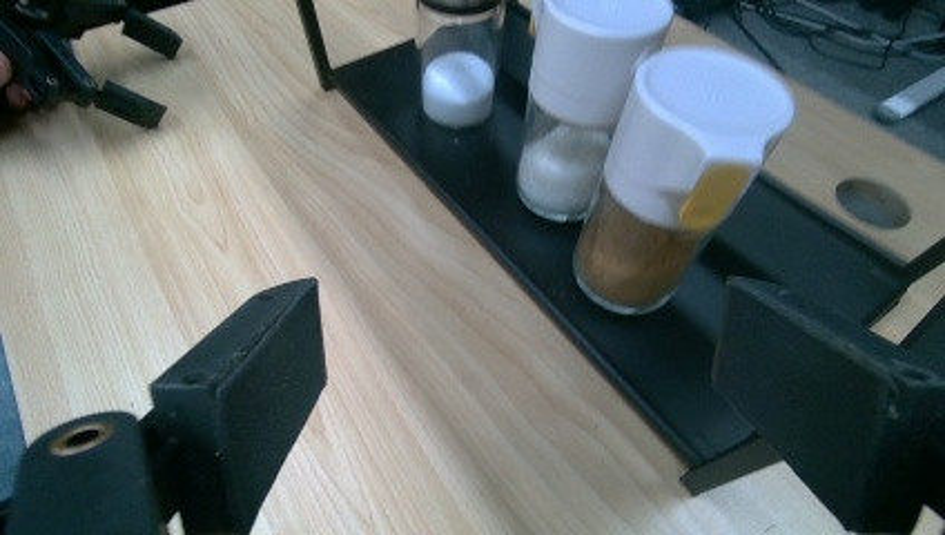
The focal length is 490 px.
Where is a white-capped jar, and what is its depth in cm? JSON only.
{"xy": [458, 23], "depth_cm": 29.5}
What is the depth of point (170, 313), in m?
0.286
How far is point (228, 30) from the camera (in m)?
0.457
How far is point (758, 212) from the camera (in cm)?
32.3
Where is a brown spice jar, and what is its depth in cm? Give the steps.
Position in the image: (634, 255)
Opposite edges: (582, 232), (677, 282)
Span in pixels = √((677 − 582)² + (282 − 232)²) = 107 px
Actual span ≈ 5.3 cm
Distance = focal length × actual span ÷ span in pixels = 490 × 5.3 ÷ 107 = 24.3 cm
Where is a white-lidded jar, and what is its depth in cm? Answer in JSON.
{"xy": [707, 117], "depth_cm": 17.4}
